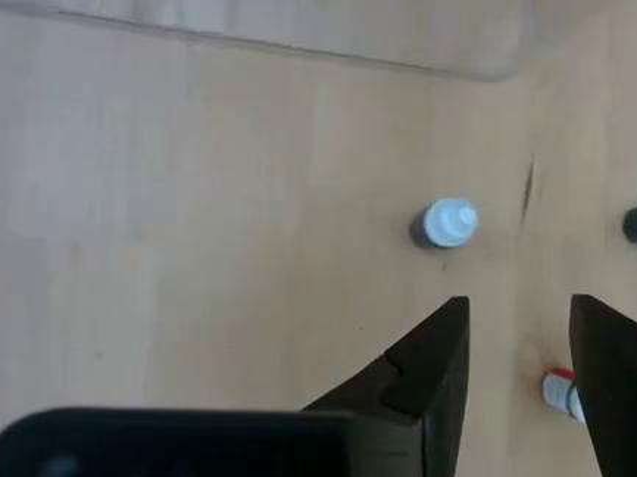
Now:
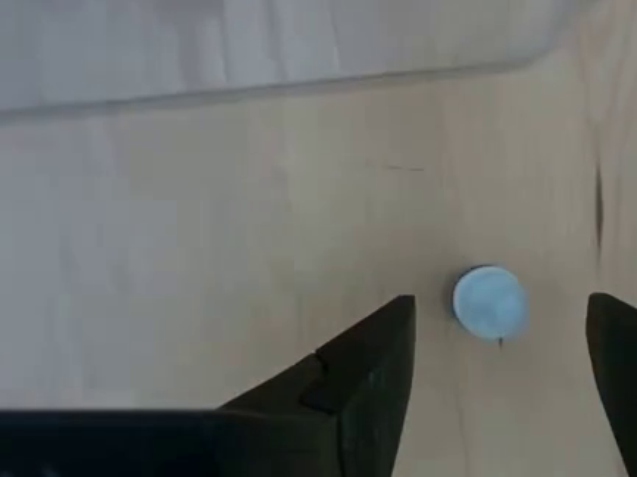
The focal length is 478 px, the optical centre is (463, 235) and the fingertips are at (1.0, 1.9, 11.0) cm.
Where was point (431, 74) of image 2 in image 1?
[431, 71]
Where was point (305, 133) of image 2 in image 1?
[335, 92]
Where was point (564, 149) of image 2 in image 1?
[510, 146]
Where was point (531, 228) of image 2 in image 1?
[479, 196]
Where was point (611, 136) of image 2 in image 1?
[542, 144]
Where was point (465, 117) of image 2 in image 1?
[448, 107]
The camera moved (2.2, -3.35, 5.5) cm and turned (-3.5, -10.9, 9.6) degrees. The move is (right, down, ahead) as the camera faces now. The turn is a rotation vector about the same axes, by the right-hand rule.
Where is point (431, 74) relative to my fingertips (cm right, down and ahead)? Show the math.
In image 1: (431, 71)
Lens distortion: small
Without the rotation = (431, 71) rotated by (3.5, 10.9, -9.6) degrees = (492, 38)
Disparity in x = 492 - 431 = 61 px
Pixels from centre = 492 - 463 = 29 px
Depth = (focal length · move right - pixels from centre · move ahead) / disparity = (478 · 2.2 - 29 · 5.5) / 61 = (1051.6 - 159.5) / 61 = 892.1 / 61 = 14.6 cm
Right of the camera = (x - centre x) · depth / focal length = (431 - 463) · 14.6 / 478 = -1.0 cm
Down from the camera = (y - centre y) · depth / focal length = (74 - 235) · 14.6 / 478 = -4.9 cm
From the fingertips = (right, down, depth) - fingertips = (-1.0, -4.9, 14.6) - (1.0, 1.9, 11.0) = (-2.0, -6.8, 3.6) cm
If I closed now, would that point be between the fingertips? no
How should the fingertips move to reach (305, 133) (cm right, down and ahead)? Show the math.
In image 1: (335, 92)
Lens distortion: small
Without the rotation = (335, 92) rotated by (3.5, 10.9, -9.6) degrees = (403, 81)
Disparity in x = 403 - 305 = 98 px
Pixels from centre = 403 - 463 = -60 px
Depth = (focal length · move right - pixels from centre · move ahead) / disparity = (478 · 2.2 - (-60) · 5.5) / 98 = (1051.6 - (-330)) / 98 = 1381.6 / 98 = 14.1 cm
Right of the camera = (x - centre x) · depth / focal length = (305 - 463) · 14.1 / 478 = -4.7 cm
Down from the camera = (y - centre y) · depth / focal length = (133 - 235) · 14.1 / 478 = -3.0 cm
From the fingertips = (right, down, depth) - fingertips = (-4.7, -3.0, 14.1) - (1.0, 1.9, 11.0) = (-5.7, -4.9, 3.1) cm
If I closed now, would that point be between the fingertips? no
